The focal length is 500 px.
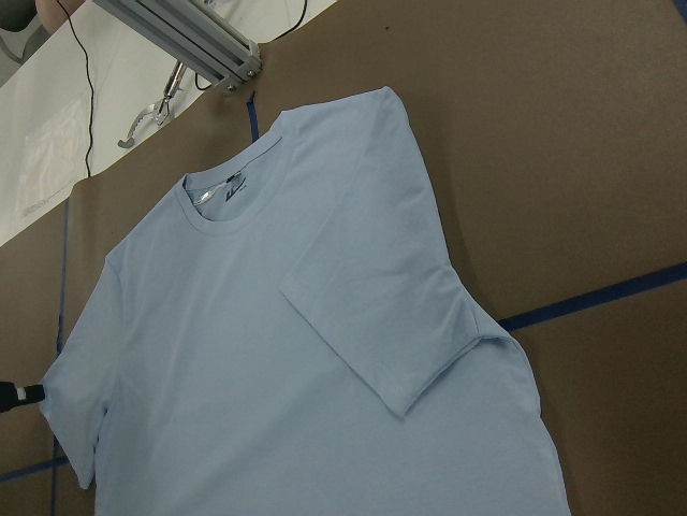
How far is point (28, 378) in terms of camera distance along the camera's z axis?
2.396 feet

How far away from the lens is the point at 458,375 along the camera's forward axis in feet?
1.227

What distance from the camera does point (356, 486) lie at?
15.61 inches

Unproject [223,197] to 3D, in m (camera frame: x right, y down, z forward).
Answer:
(-0.142, -0.069, 0.581)

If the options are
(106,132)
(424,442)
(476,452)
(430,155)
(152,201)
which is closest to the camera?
(476,452)

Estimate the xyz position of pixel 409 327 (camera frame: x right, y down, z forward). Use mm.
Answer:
(52, 57, 402)

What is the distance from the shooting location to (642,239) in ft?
1.079

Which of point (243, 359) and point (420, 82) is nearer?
point (420, 82)

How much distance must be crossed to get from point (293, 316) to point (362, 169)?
156mm

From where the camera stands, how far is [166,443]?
53.0cm

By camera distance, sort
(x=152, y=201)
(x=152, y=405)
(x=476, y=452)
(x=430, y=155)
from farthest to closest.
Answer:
(x=152, y=201), (x=152, y=405), (x=430, y=155), (x=476, y=452)

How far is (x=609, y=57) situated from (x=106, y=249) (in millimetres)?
639

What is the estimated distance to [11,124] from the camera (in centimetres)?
131.2

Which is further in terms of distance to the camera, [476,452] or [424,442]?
[424,442]

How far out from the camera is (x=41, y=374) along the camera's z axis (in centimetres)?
71.3

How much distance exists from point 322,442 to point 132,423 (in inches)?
10.67

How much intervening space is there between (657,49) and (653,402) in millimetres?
245

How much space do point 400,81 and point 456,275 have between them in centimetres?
20.5

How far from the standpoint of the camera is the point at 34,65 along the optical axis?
1.323 metres

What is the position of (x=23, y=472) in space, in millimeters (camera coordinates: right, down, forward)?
(-441, 296, 677)

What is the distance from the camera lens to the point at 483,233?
393mm

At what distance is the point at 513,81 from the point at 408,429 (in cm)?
29.4

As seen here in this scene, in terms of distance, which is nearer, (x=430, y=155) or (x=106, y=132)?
(x=430, y=155)
